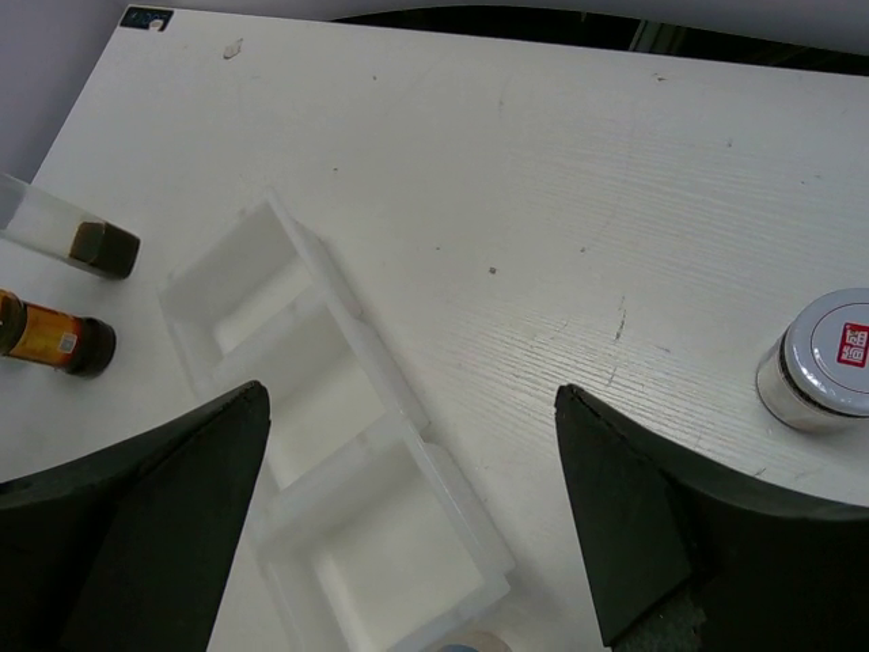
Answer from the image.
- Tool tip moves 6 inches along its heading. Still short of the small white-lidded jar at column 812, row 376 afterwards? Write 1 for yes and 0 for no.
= 0
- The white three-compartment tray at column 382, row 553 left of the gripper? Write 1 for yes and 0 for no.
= 1
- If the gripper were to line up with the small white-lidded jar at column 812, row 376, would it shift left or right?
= right
